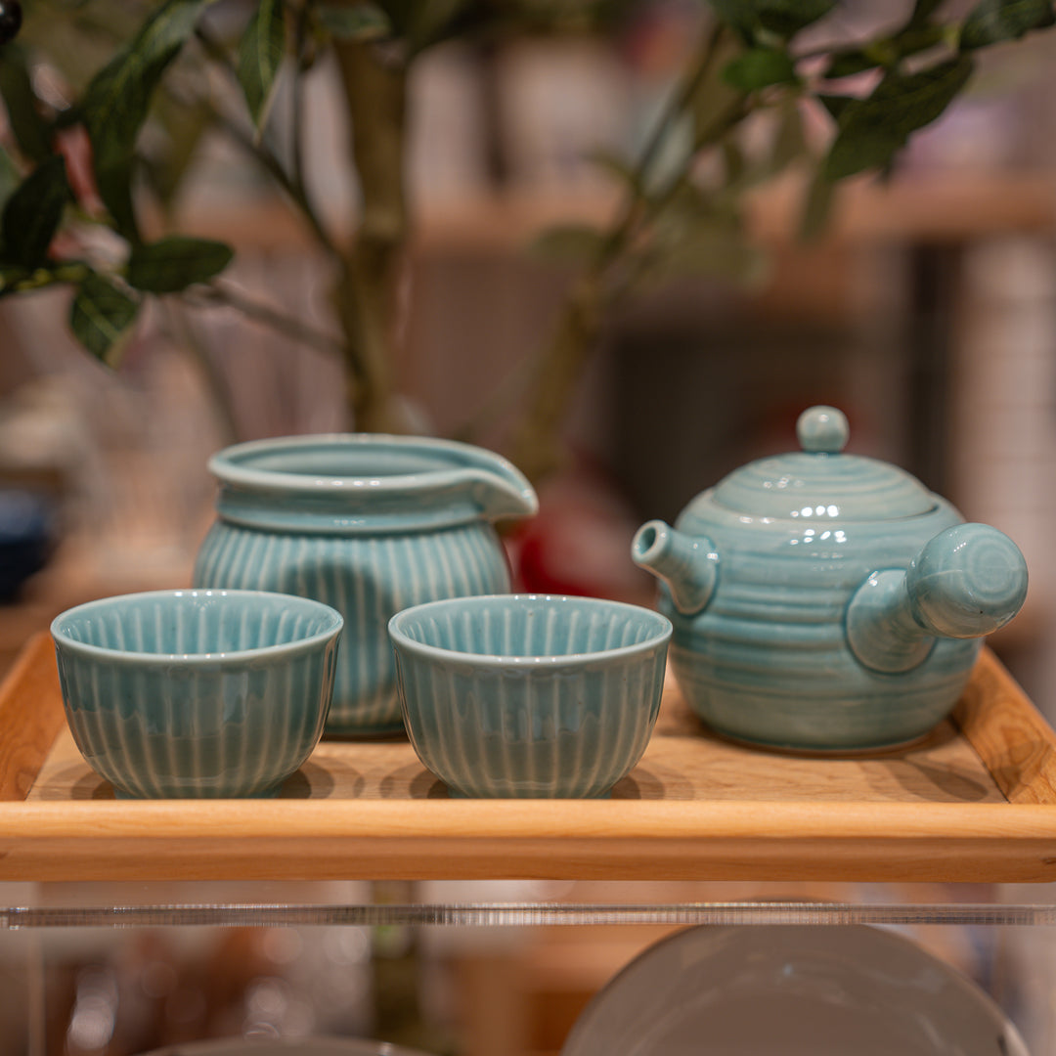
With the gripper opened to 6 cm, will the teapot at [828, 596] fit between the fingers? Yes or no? no
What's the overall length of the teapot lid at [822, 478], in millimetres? 70 mm
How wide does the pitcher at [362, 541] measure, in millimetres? 108 mm
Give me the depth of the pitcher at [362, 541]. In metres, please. 0.615 m
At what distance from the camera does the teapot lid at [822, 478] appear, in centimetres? 62.3 cm
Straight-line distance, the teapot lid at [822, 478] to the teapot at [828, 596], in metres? 0.046 m
